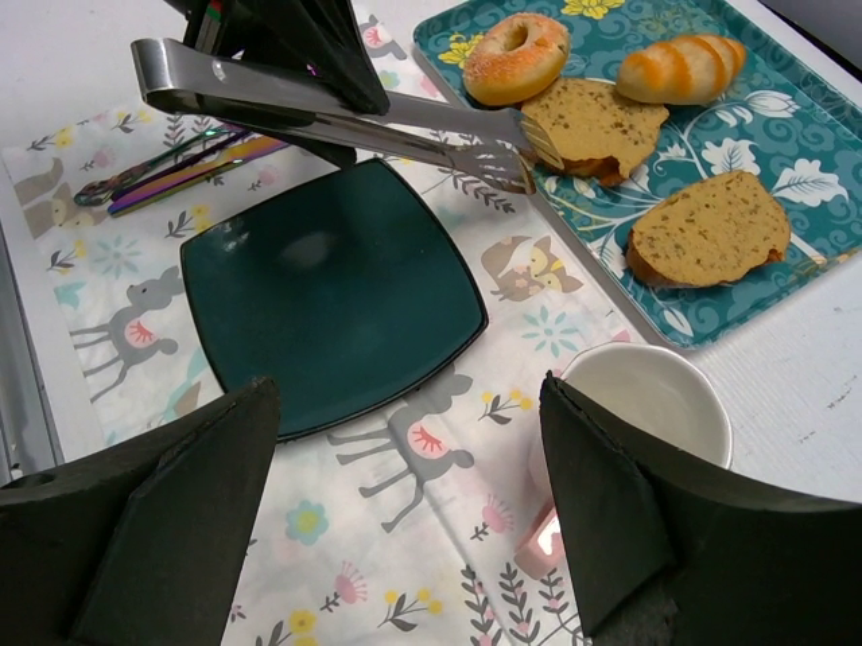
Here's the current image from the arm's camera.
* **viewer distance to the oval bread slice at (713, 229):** 37 centimetres
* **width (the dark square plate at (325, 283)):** 19 centimetres
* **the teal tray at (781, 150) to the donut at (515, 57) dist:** 23 centimetres
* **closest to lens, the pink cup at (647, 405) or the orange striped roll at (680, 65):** the pink cup
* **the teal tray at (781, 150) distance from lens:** 42 centimetres
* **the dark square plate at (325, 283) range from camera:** 38 centimetres
